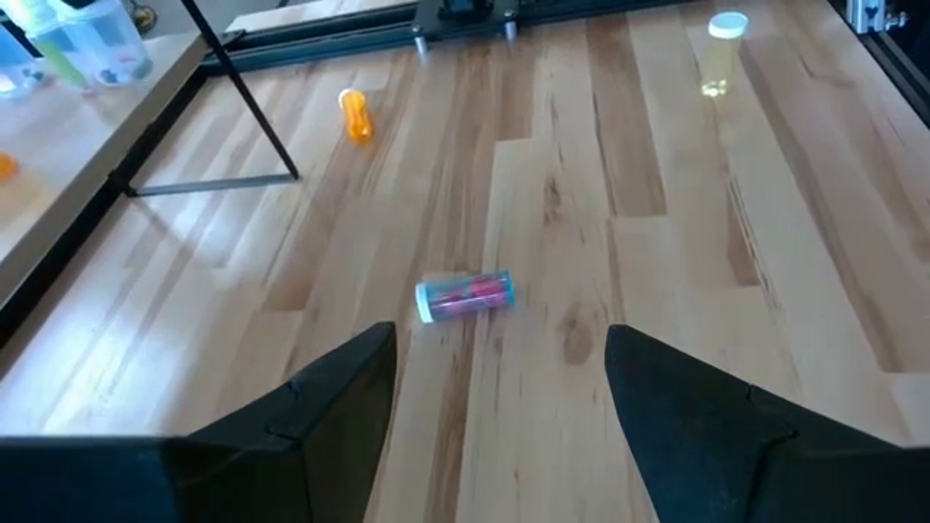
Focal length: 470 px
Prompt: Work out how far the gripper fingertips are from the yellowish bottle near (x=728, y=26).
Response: 38.0 centimetres

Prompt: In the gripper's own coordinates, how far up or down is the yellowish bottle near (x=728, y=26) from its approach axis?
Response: up by 10.6 centimetres

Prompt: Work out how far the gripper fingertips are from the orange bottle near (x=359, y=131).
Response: 41.1 centimetres

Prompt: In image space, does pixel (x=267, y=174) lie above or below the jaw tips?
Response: above

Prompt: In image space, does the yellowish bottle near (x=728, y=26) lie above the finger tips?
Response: yes

